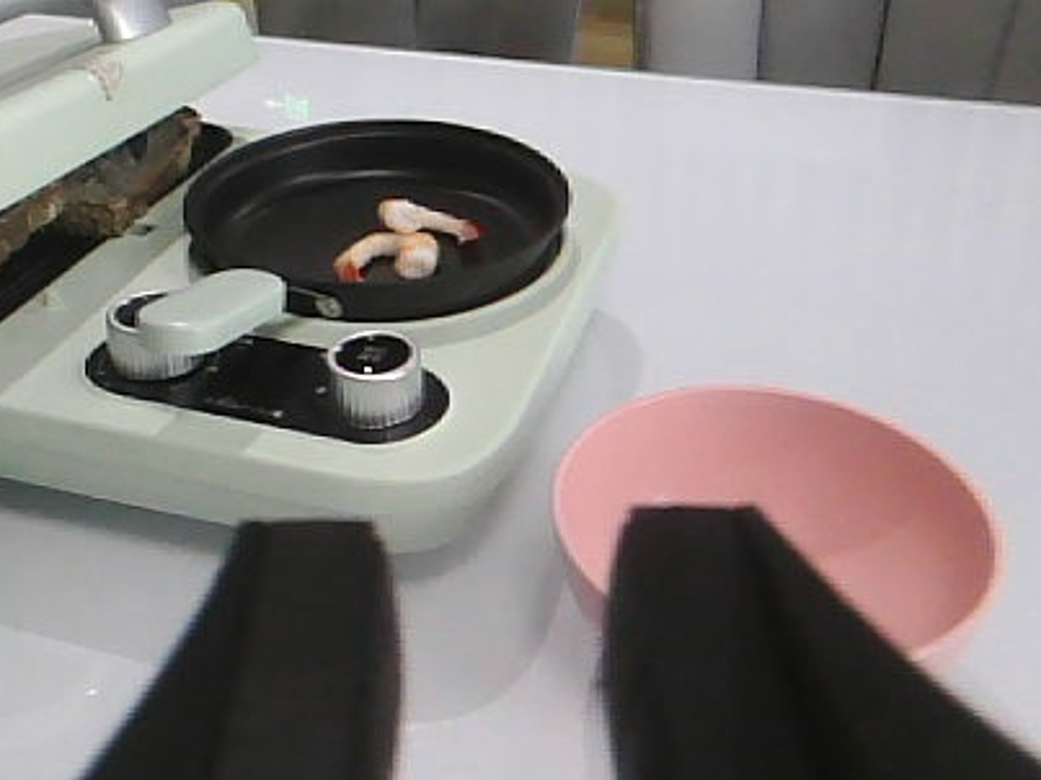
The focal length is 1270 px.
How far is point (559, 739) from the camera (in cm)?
38.3
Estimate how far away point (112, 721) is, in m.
0.387
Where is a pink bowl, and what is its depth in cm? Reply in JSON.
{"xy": [866, 499], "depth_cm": 42.3}
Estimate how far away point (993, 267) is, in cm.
65.2
